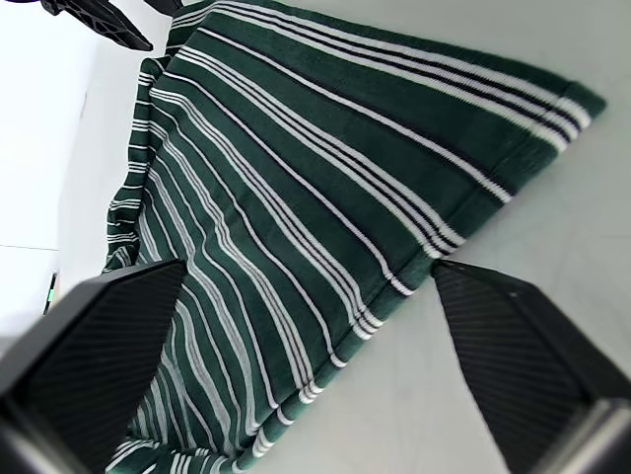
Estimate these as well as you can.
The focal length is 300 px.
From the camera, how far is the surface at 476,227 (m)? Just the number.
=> 0.101
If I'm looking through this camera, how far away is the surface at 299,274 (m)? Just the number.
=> 0.148
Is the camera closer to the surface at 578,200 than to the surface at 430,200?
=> yes
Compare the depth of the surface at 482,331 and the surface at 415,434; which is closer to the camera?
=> surface at 482,331
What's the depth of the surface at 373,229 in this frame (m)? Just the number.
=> 0.124
